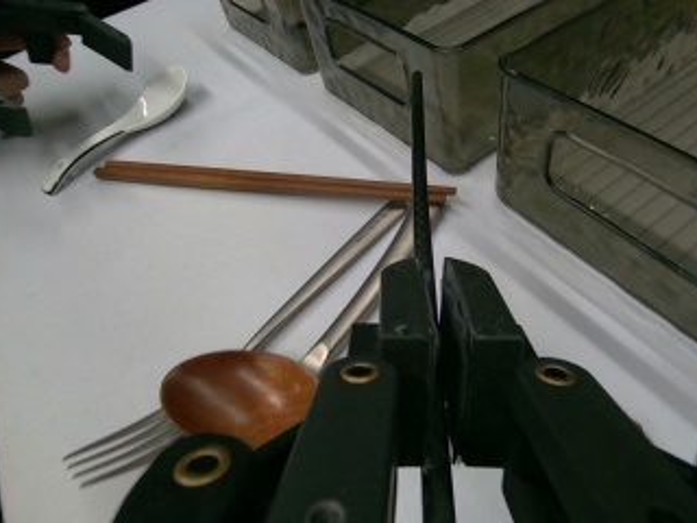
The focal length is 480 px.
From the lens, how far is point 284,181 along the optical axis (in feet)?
0.93

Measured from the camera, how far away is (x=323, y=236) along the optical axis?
10.34 inches

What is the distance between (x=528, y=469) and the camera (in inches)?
2.53

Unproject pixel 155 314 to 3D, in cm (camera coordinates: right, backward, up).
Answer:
(-10.0, -25.5, -2.8)

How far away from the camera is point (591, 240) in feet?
0.66

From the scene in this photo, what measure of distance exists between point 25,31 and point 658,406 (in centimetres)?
44.0

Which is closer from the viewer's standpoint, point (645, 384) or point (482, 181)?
point (645, 384)

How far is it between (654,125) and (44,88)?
0.51m

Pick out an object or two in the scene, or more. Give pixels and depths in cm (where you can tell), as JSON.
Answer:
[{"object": "brown wooden spoon", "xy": [238, 393], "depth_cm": 19.1}, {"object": "thin black chopstick", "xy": [419, 164]}]

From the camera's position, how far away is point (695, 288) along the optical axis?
164 mm

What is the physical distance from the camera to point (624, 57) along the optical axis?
24.2 centimetres

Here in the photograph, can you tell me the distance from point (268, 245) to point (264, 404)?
0.341 feet

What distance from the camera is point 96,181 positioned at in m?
0.35

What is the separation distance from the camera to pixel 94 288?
0.28 metres

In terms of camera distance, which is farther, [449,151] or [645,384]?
[449,151]

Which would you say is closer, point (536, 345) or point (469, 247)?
point (536, 345)

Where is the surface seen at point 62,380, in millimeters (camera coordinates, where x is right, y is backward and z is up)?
(-141, -243, -59)

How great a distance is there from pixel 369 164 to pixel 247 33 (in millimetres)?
229
